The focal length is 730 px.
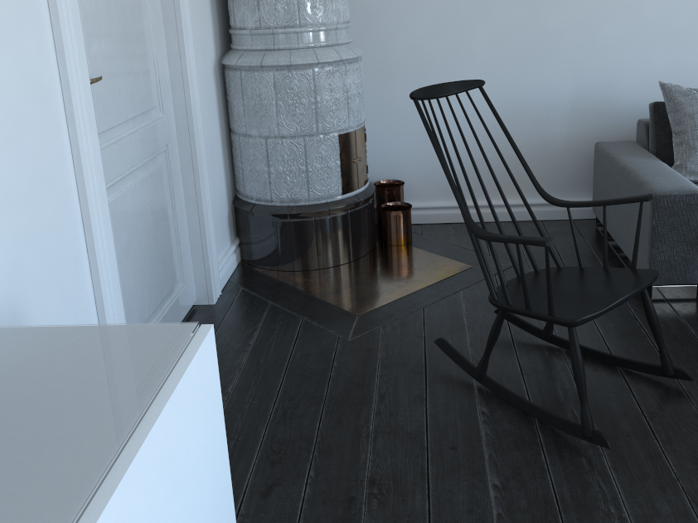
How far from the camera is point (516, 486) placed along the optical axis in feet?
6.88

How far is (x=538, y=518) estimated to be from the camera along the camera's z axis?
1979mm

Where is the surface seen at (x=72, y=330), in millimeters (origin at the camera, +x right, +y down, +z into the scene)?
(-3740, 911, 10212)

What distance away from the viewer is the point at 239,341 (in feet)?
9.89

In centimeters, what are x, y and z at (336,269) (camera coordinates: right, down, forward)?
(-6, 4, 367)

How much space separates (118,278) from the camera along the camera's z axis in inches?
91.7

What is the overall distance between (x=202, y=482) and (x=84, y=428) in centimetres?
889

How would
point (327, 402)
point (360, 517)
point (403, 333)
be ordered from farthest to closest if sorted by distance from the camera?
point (403, 333), point (327, 402), point (360, 517)

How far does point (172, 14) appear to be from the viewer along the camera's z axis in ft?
9.56

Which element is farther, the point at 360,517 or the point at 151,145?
the point at 151,145

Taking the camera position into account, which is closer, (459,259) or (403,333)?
(403,333)

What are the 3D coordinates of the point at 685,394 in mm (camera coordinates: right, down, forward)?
(1117, 441, 2452)

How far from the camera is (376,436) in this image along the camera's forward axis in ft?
7.74

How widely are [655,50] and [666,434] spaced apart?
7.75ft

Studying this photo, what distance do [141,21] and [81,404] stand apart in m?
8.00

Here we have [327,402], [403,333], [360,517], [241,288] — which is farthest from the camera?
[241,288]

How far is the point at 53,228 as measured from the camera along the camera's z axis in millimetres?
1976

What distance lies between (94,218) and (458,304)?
1647mm

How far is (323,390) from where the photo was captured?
8.62 ft

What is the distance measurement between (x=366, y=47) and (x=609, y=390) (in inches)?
90.1

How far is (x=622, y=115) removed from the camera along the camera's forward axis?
12.9 ft

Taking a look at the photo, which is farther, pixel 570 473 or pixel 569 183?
pixel 569 183

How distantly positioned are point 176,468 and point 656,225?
2.36 meters
